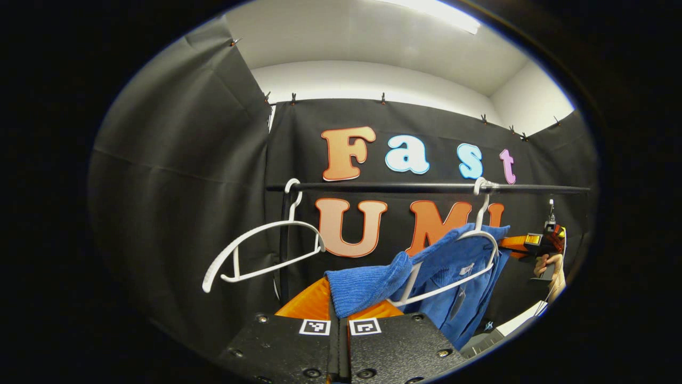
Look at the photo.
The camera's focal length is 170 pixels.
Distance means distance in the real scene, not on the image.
### Find the distance between the point at (343,289) and the point at (237,90).
79.6 cm

### Find the distance between the point at (351,119) and the point at (349,252).
78.5 cm

### Find the distance between the point at (276,212) and the point at (310,123).
58.7 cm

